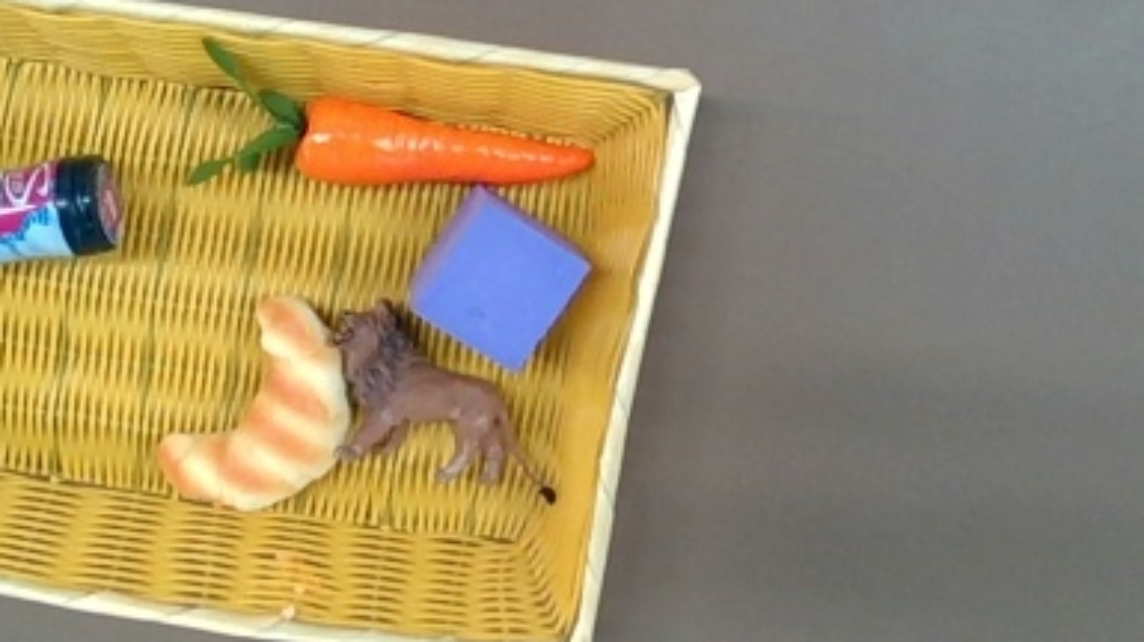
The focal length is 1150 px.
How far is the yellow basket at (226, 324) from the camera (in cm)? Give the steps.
Actual size ≈ 29.1 cm
Edges: (188, 624), (266, 20)
Apparent size = √((266 − 188)² + (624 − 20)²) = 609 px
Depth = focal length × actual size / apparent size = 1150 × 29.1 / 609 = 55.0 cm
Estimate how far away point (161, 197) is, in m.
0.582
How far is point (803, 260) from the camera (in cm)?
58.4
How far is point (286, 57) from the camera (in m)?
0.523
